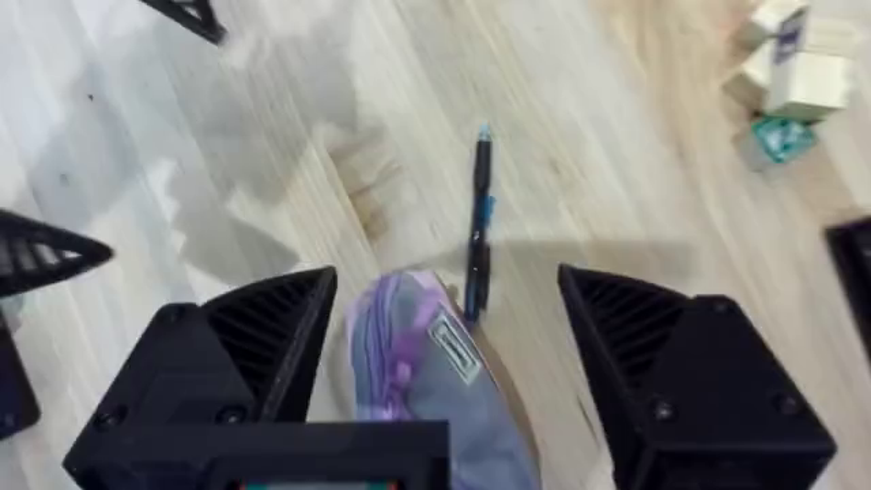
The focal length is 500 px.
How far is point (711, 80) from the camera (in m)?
0.351
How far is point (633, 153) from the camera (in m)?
0.353
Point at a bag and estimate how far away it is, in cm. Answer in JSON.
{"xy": [436, 388], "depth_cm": 27.9}
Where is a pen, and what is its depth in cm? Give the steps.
Pixel: (479, 223)
Edge pixels: (474, 326), (488, 126)
Apparent span = sqrt((488 - 474)^2 + (326 - 126)^2) = 200 px
Physical span: about 14.4 cm
Distance = focal length * physical span / apparent span = 500 * 14.4 / 200 = 36.0 cm
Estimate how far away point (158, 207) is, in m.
0.383
